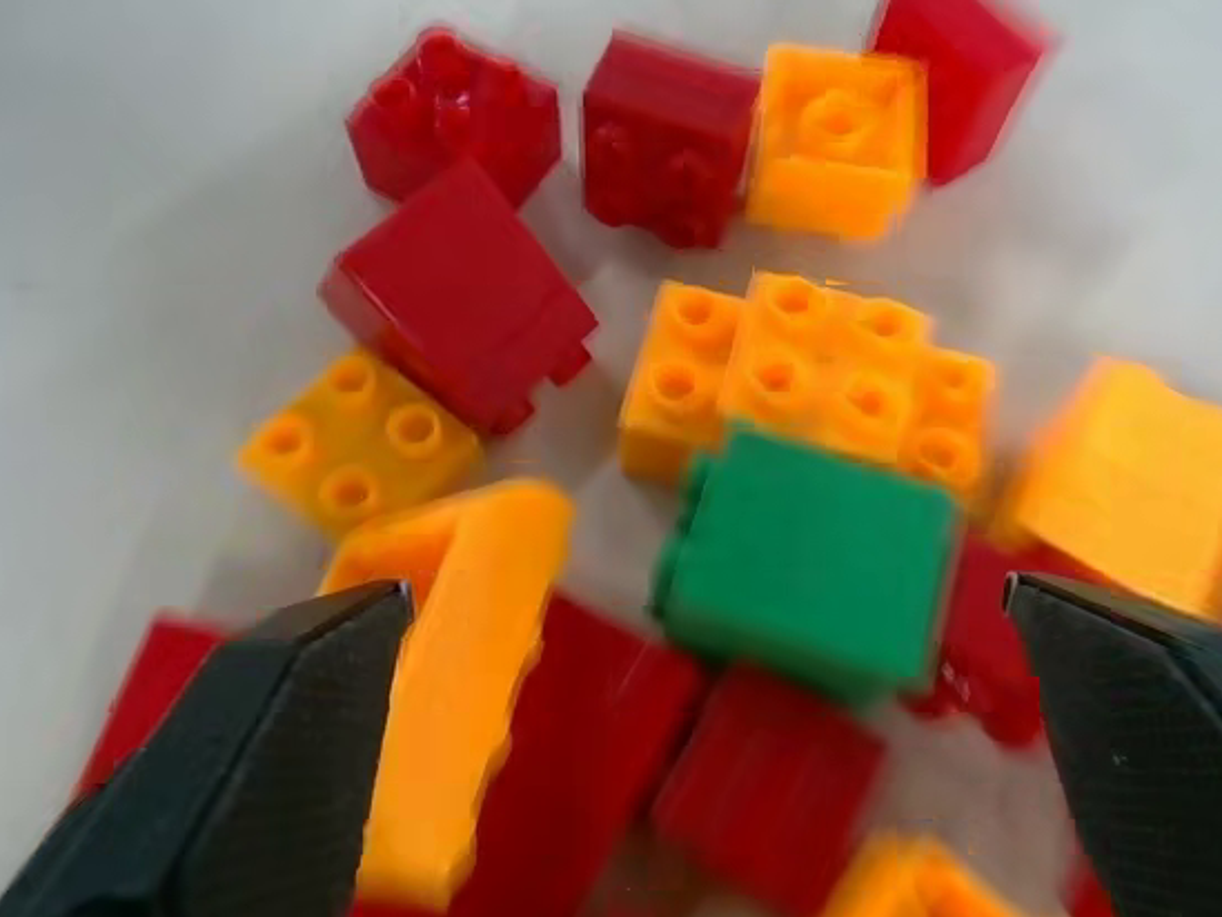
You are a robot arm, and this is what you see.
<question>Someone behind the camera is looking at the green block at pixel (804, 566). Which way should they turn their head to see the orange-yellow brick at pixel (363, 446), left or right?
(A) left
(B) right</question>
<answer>A</answer>
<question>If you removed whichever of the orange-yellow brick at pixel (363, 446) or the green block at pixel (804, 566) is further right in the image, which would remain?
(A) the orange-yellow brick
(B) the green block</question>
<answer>A</answer>
